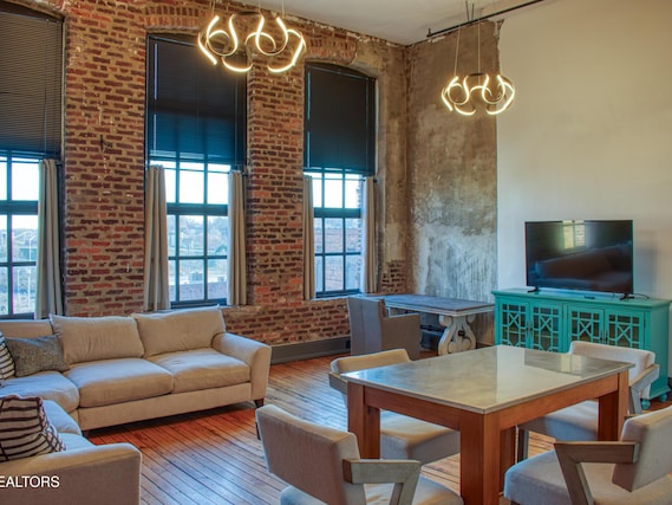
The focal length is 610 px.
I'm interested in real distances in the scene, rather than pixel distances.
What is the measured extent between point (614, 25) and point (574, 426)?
15.1 ft

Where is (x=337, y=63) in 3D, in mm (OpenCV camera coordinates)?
(15, -2468, 8008)

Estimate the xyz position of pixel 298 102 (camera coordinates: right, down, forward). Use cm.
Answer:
(-46, -184, 751)

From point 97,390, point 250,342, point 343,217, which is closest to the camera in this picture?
point 97,390

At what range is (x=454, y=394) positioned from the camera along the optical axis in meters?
2.65

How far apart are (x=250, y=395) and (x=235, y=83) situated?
3715 millimetres

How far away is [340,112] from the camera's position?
8.17m

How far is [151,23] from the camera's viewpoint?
250 inches

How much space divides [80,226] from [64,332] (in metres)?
1.27

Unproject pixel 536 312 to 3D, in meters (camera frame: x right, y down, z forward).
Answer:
(2.10, 0.63, 6.44)

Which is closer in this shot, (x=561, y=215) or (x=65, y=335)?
(x=65, y=335)

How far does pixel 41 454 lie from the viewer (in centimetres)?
265

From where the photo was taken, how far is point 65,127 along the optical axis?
5.94 meters

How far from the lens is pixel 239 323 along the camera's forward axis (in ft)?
23.0

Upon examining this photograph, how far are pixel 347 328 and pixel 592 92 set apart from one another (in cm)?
403

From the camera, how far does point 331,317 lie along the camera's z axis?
7.89m

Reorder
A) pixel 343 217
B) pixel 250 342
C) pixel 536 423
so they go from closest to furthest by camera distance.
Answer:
pixel 536 423 < pixel 250 342 < pixel 343 217

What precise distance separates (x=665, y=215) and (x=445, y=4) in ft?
11.0

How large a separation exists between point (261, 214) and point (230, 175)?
0.57 metres

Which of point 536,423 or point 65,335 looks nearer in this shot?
point 536,423

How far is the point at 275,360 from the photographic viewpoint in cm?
733

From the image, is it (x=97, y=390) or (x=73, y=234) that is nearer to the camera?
(x=97, y=390)

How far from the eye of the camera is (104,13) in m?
6.07
